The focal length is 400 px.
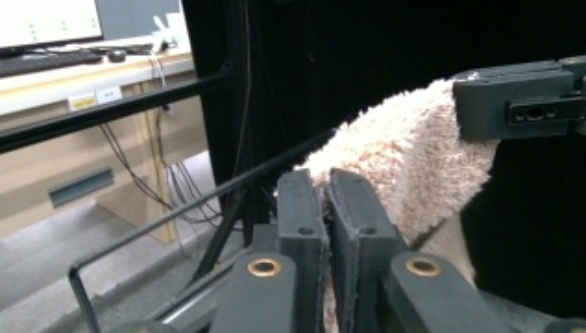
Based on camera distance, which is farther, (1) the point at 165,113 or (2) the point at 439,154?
(1) the point at 165,113

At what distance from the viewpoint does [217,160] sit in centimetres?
141.0

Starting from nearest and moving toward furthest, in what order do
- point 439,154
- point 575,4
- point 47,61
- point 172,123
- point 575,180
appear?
point 439,154, point 575,4, point 575,180, point 47,61, point 172,123

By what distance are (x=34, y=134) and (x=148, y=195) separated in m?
0.64

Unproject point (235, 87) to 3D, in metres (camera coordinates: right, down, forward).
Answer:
(-0.183, -0.248, 1.276)

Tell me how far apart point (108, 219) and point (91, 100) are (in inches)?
30.09

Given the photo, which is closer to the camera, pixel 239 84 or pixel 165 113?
pixel 239 84

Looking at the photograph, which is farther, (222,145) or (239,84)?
(222,145)

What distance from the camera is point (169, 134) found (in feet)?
4.91

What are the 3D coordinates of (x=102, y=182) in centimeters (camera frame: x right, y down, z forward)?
(-65.9, 5.5, 136.0)

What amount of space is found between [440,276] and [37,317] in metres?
1.56

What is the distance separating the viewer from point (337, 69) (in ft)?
4.17

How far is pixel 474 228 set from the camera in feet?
3.92

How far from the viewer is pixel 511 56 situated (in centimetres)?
97.8

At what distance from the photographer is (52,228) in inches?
68.84

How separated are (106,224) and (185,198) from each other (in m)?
0.39

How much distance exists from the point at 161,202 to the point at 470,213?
3.522ft

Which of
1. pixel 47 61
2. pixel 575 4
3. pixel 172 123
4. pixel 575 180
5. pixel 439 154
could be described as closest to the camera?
pixel 439 154

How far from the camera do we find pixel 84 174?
130.3 cm

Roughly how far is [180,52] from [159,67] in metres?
0.12

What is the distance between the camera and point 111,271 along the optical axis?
1.48 metres

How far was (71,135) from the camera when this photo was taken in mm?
1235

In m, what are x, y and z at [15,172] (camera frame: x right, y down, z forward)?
(-0.809, 0.019, 1.135)
